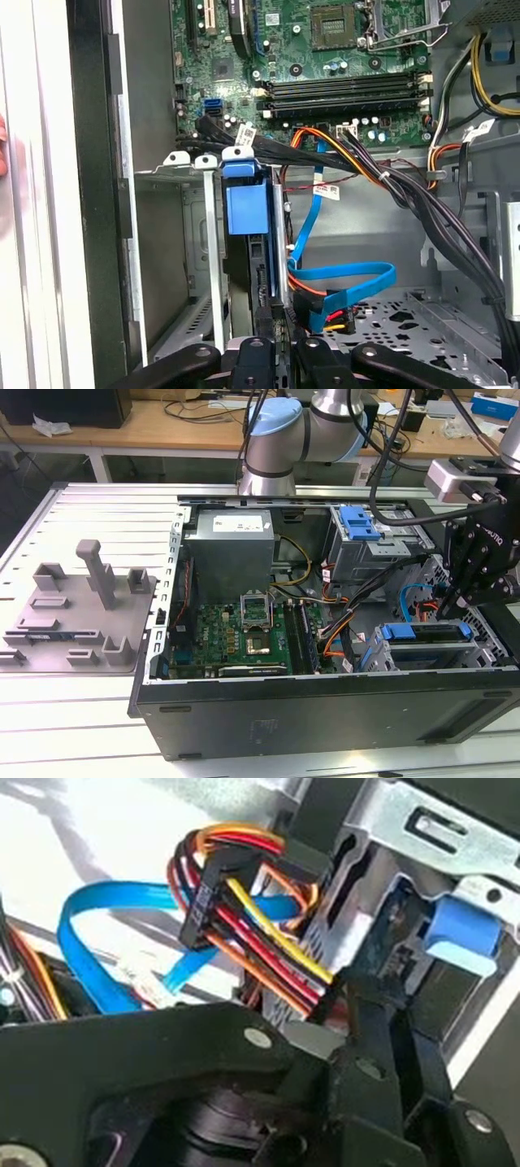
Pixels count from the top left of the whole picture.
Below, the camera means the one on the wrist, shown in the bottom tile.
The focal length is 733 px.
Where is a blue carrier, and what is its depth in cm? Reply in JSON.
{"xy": [454, 933], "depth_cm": 16.4}
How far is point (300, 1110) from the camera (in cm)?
11.2
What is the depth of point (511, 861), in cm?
14.5
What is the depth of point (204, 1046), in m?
0.102
